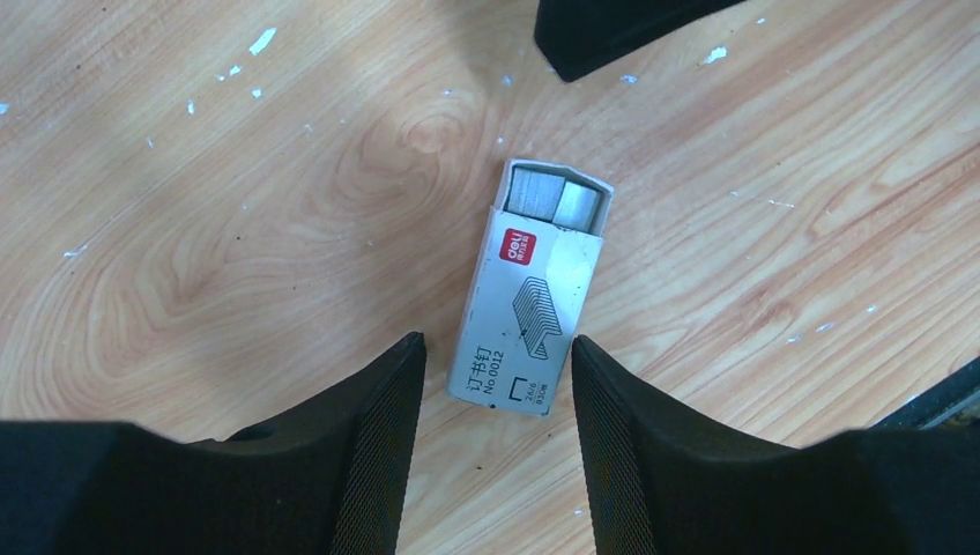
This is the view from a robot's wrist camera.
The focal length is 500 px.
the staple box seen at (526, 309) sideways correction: Right by 8 mm.
